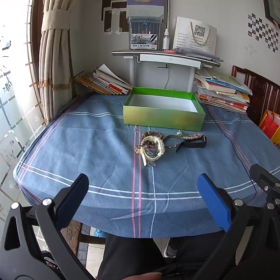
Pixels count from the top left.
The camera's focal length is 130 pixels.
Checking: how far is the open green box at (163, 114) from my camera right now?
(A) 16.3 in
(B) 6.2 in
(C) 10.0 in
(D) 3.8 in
(A) 16.3 in
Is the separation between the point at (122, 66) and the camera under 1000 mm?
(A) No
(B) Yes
(B) Yes
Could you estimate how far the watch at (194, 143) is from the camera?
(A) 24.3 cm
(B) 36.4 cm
(B) 36.4 cm
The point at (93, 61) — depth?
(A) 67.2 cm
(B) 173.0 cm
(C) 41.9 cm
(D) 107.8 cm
(A) 67.2 cm
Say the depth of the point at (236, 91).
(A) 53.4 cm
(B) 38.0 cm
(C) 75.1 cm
(A) 53.4 cm
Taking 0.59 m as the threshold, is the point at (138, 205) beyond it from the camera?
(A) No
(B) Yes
(A) No
